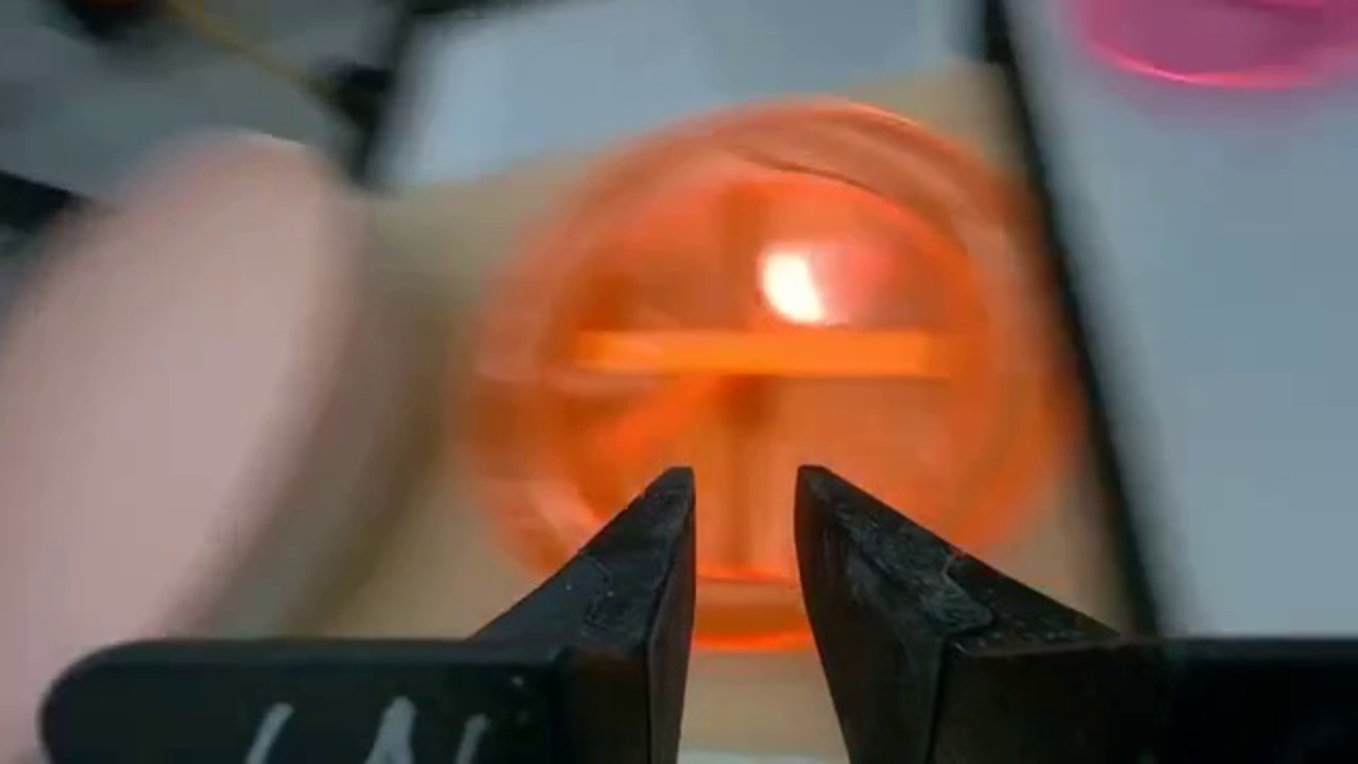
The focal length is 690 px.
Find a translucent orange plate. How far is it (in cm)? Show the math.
Location: (760, 317)
Opposite edges: (471, 447), (1042, 315)
Span in pixels = √((1042 - 471)² + (447 - 315)²) = 586 px
Real span ≈ 15.3 cm
Distance from the camera = focal length · real span / span in pixels = 690 · 15.3 / 586 = 18.0 cm
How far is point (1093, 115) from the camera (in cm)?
35.7
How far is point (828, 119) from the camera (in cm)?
20.0
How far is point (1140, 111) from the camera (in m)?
0.349
